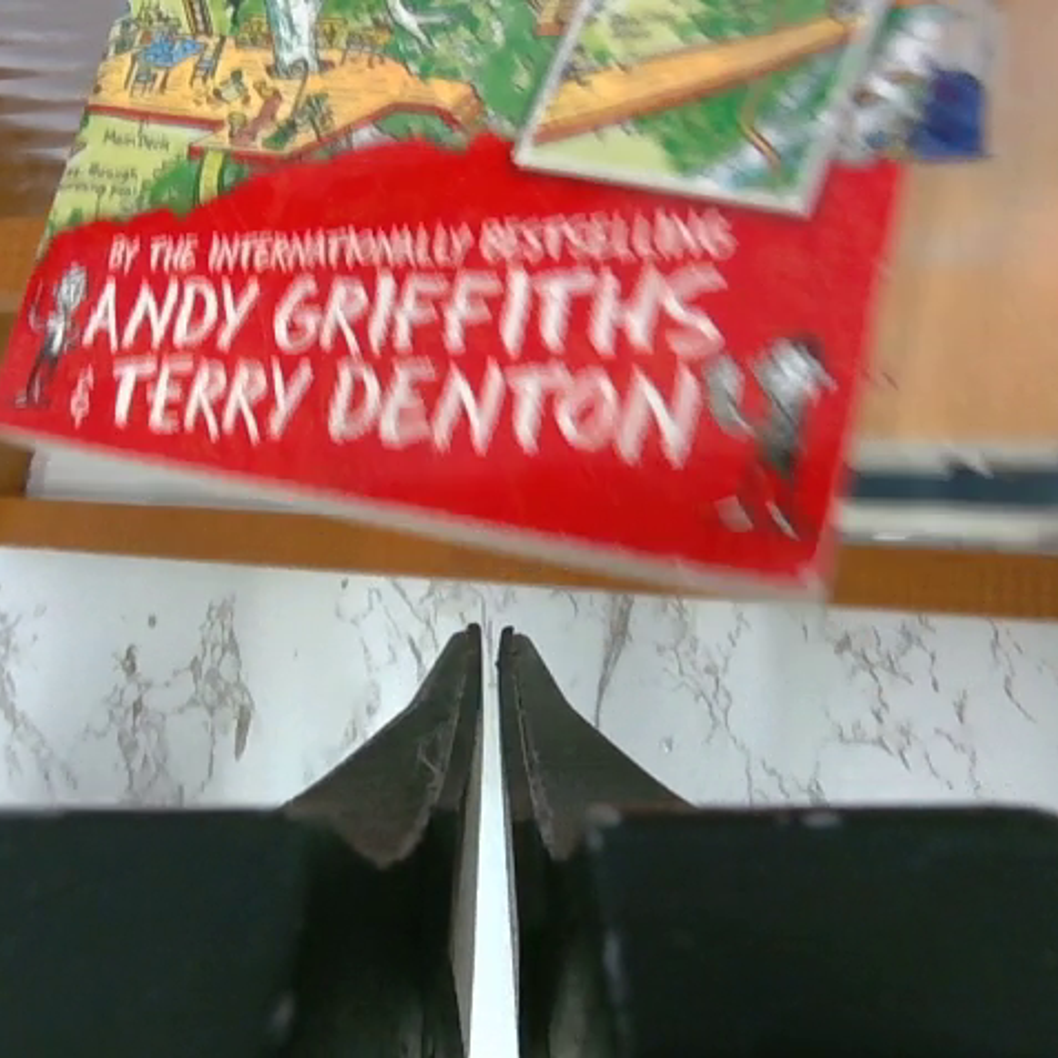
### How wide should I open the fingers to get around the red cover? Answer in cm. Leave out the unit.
5.2

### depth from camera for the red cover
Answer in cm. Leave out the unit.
11.1

